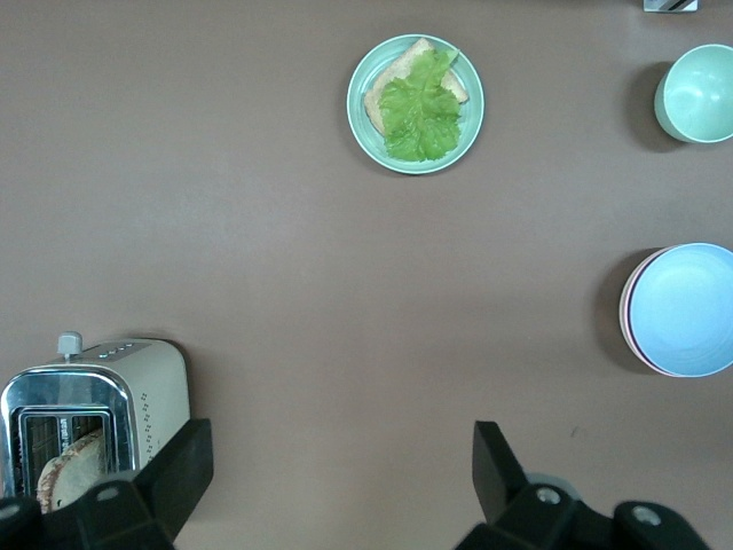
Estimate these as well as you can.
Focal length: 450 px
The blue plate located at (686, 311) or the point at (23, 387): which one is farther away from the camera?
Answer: The blue plate located at (686, 311).
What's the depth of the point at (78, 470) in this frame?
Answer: About 19.2 in.
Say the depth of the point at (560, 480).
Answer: About 27.7 in.
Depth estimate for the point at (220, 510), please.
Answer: About 27.3 in.
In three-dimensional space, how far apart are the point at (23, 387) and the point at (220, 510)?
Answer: About 13.7 in.
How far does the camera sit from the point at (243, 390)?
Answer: About 26.9 in.
